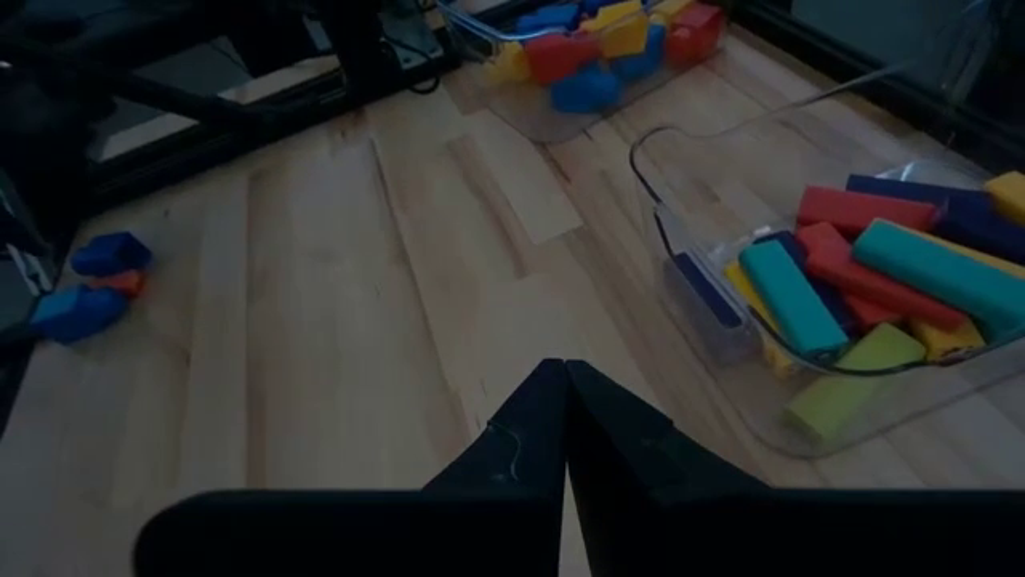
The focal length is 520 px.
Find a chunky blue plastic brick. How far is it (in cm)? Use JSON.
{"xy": [631, 66], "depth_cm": 48.0}
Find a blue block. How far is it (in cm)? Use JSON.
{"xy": [116, 254], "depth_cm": 46.3}
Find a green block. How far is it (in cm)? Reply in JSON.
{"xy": [835, 398], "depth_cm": 25.7}
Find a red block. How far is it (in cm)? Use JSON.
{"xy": [844, 209], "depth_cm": 32.0}
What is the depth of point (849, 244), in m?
0.313
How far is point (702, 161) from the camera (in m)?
0.412
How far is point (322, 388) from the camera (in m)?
0.354
